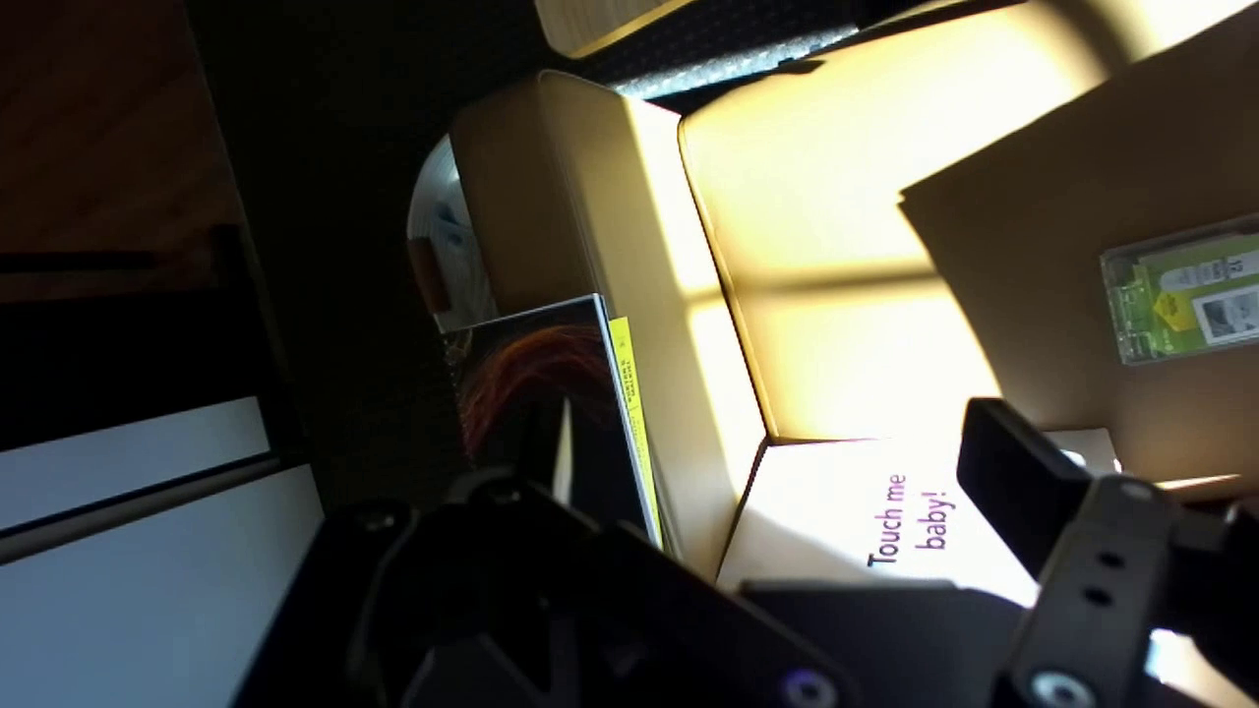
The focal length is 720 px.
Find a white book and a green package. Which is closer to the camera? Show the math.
White book: pixel (836, 501), depth: about 64.3 cm
Green package: pixel (1190, 289), depth: about 55.3 cm
Comparison: 55.3 < 64.3
Answer: green package
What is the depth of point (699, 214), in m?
0.76
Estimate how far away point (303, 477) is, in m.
1.94
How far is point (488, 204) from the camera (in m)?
0.58
